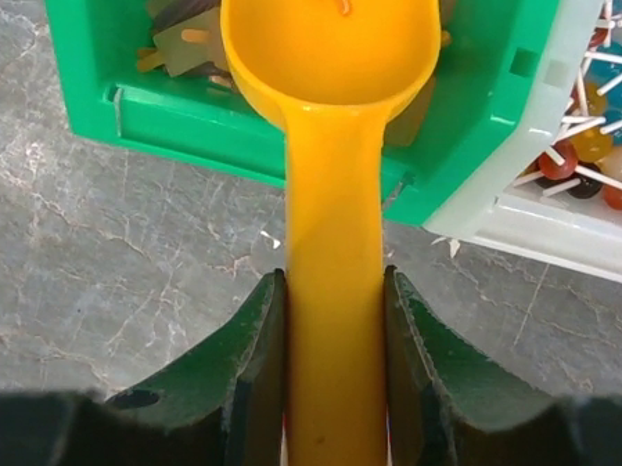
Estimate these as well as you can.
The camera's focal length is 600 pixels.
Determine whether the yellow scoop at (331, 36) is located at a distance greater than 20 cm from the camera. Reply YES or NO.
NO
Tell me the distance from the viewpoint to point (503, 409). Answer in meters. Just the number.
0.069
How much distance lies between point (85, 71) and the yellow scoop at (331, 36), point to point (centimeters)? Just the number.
6.8
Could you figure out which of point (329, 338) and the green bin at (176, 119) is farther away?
green bin at (176, 119)
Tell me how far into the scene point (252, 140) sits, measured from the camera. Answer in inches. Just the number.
7.2
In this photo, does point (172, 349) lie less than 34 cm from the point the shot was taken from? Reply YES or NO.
YES
